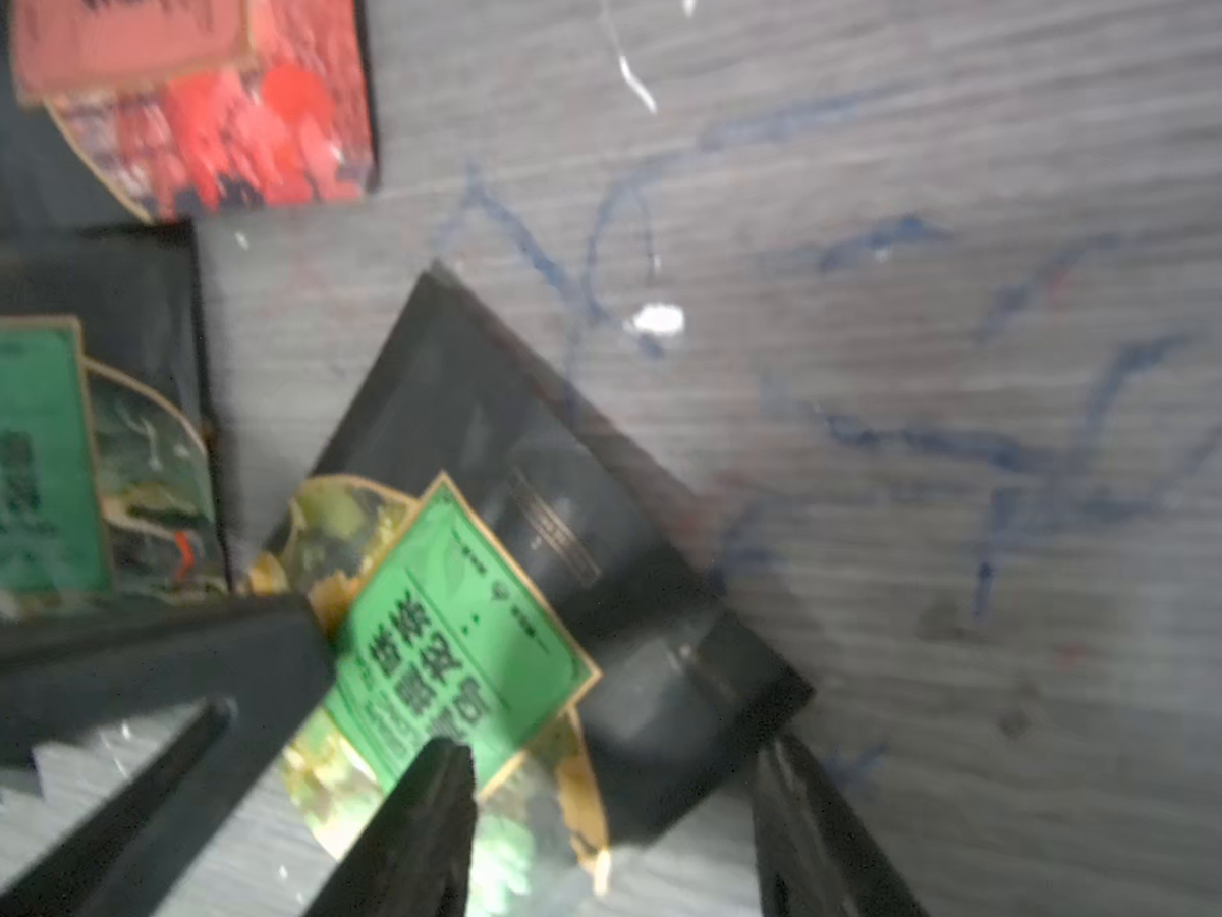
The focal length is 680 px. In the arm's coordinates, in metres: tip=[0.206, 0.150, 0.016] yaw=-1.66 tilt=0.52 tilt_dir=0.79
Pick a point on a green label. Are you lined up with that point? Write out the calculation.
Green label: pixel (461, 664)
Where the gripper would land: (643, 758)
Offset right in the image ~ -0.029 m
Offset up in the image ~ 0.008 m
Image right, in the arm's axes = (cos(yaw), sin(yaw)) = (cos(-1.66), sin(-1.66)) = (-0.089, -0.996)
Image up, in the arm's axes = (-sin(yaw), cos(yaw)) = (0.996, -0.089)
Move = offset right * image right + offset up * image up = -0.029 * (-0.089, -0.996) + 0.008 * (0.996, -0.089) = (0.011, 0.028) m
Goal = tip + move = (0.206, 0.150) + (0.011, 0.028) = (0.217, 0.178) m
Distance to move = sqrt(0.011**2 + 0.028**2) = 0.030 m
Lined up (within 0.02 m)? 0.030 >= 0.02, so no
